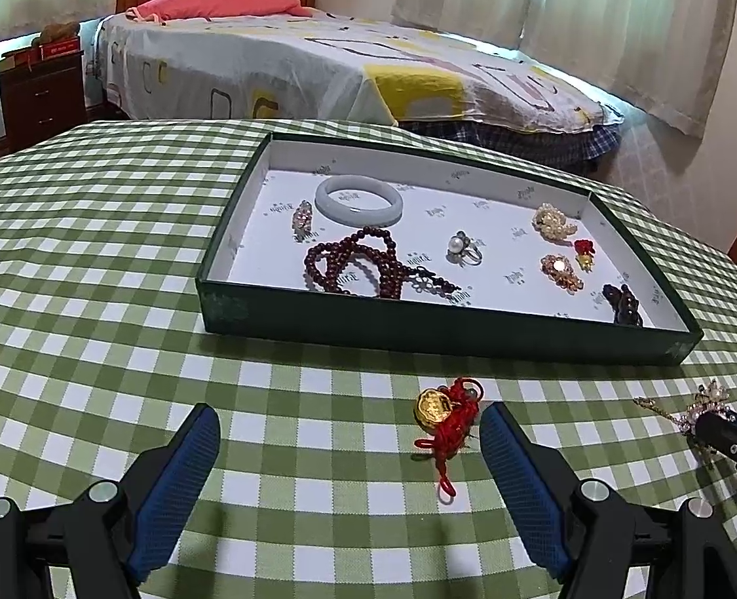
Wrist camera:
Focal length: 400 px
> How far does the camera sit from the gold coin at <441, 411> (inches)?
7.0
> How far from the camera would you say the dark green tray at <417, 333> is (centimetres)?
19.9
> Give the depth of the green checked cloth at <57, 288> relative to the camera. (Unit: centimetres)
19.6
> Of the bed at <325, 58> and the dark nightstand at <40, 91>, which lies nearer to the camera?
bed
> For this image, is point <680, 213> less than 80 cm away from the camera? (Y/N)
N
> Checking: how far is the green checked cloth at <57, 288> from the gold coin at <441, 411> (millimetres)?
234
